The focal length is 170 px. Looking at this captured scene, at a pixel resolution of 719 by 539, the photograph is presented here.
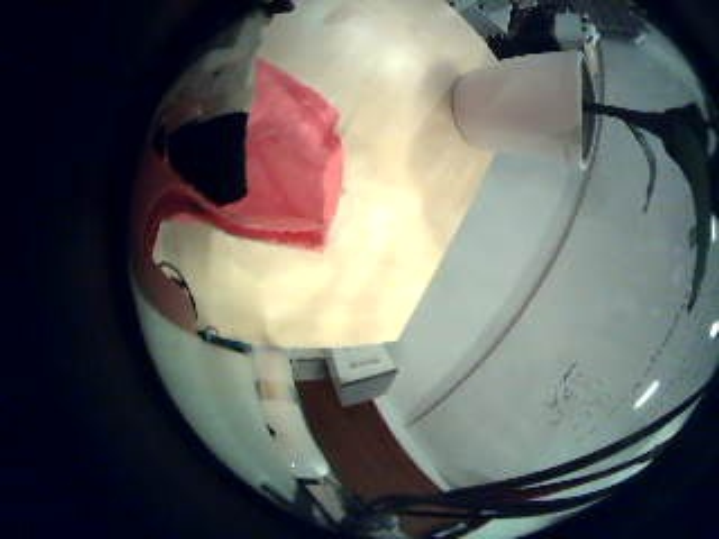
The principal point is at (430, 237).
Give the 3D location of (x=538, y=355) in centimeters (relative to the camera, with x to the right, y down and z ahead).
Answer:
(44.1, 49.1, 52.8)

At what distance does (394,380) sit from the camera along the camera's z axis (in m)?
1.02

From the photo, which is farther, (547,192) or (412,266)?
(547,192)

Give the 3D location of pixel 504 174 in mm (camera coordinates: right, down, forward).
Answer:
(372, -323, 788)

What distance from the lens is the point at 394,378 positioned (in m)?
0.99

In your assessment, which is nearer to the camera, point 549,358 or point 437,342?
point 549,358

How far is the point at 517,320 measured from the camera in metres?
0.64

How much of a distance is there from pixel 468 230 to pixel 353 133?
759mm

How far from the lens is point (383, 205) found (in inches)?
10.44

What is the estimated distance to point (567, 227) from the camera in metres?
0.56

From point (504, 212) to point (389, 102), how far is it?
701 mm

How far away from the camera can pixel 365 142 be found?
0.679 feet

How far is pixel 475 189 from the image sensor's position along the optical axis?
1.232 feet

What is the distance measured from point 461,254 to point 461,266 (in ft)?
0.20

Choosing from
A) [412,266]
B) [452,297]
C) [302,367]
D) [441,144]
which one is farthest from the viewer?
[302,367]

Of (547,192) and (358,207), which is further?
(547,192)

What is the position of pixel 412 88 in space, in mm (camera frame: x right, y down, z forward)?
(-29, -227, 203)

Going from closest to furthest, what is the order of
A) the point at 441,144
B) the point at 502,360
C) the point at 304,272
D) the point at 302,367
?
the point at 304,272 → the point at 441,144 → the point at 502,360 → the point at 302,367

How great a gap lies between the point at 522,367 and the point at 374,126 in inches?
36.54

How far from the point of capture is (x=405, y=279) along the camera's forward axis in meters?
0.36

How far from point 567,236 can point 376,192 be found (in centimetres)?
70.2

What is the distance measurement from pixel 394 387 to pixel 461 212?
146.5 centimetres

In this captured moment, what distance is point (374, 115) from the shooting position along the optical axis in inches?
7.71
